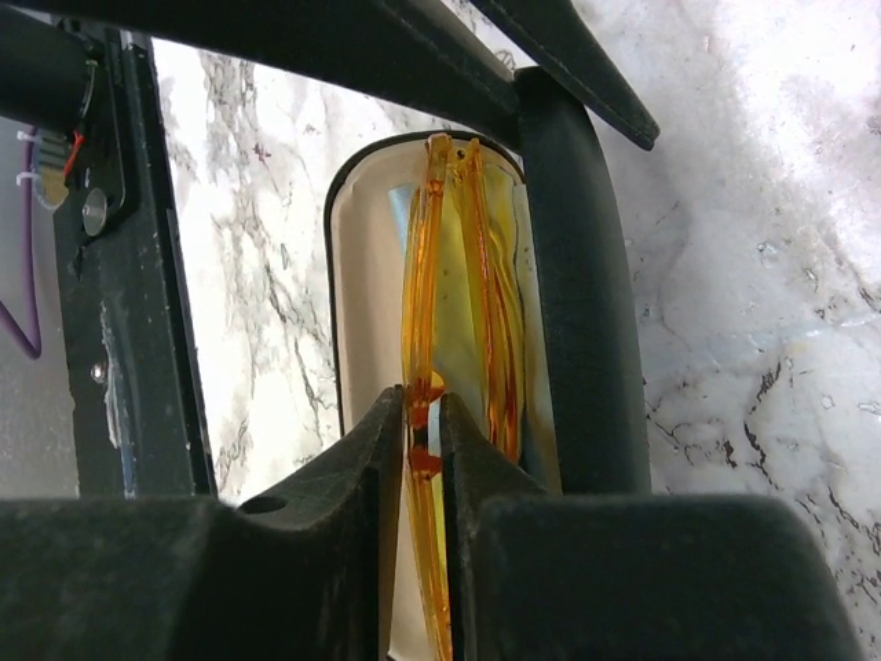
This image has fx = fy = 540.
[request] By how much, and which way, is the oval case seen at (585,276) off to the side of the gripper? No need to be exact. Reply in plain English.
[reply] Seen from the wrist camera, the oval case seen at (585,276) is offset from the fingertips by 0.03m right.
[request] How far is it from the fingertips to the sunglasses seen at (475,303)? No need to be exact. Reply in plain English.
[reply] The straight-line distance between the gripper tips and the sunglasses seen at (475,303) is 0.03m.
